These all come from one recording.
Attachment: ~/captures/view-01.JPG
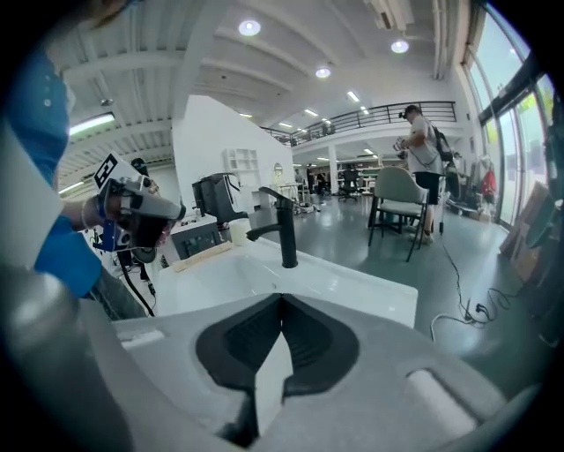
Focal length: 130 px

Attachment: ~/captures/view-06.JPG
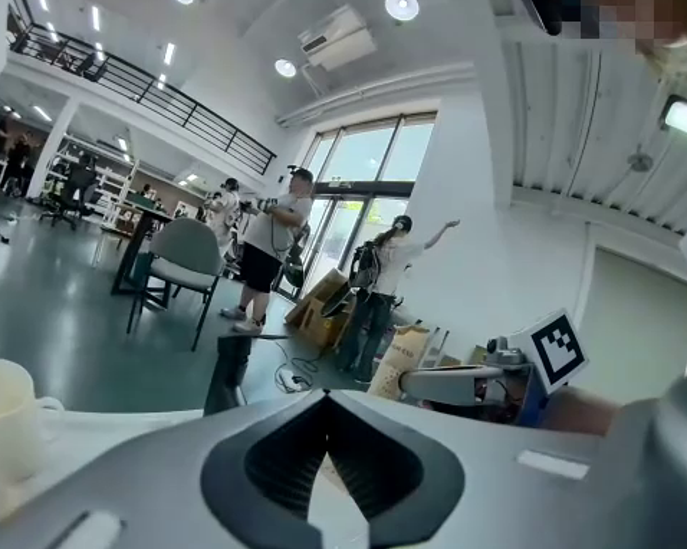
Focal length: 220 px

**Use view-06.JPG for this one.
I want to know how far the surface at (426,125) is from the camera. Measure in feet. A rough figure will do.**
12 feet

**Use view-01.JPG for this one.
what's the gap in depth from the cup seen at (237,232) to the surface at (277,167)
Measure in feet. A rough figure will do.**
14 feet

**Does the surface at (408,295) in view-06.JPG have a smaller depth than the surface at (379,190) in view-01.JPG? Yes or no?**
no

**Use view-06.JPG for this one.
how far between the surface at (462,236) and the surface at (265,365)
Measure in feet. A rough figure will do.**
8 feet

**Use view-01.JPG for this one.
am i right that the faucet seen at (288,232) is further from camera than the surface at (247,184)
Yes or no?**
no

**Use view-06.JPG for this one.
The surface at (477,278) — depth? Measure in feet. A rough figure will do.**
8 feet

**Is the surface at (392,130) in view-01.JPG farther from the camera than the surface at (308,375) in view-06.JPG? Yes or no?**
yes

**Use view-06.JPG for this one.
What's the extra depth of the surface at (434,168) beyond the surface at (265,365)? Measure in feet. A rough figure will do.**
5 feet

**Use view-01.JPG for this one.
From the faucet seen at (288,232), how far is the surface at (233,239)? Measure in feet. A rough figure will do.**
1 foot

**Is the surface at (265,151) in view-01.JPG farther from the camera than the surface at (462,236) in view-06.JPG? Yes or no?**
yes

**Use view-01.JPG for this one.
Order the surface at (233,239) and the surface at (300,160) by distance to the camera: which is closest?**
the surface at (233,239)

